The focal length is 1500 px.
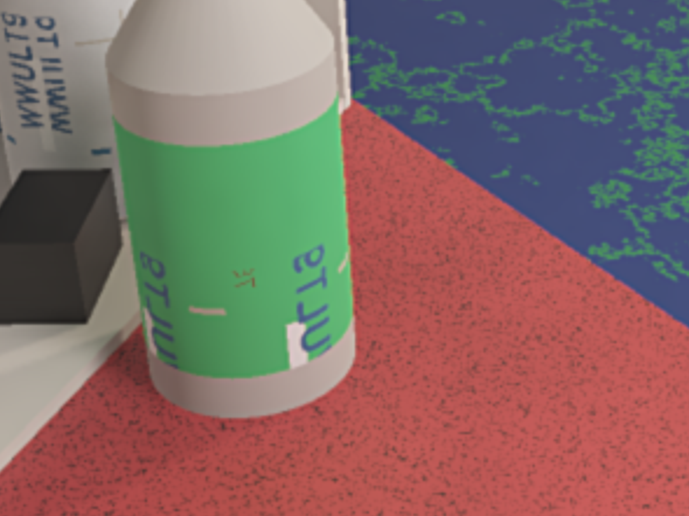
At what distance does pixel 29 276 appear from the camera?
51.6 centimetres

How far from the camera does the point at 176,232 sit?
17.72 inches

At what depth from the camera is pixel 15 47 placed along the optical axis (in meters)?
0.546

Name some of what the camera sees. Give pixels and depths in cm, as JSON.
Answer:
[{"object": "bottle", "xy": [232, 164], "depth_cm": 43.5}, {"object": "block", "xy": [50, 246], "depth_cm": 50.9}]

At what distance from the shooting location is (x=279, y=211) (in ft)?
1.466

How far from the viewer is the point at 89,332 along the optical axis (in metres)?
0.519
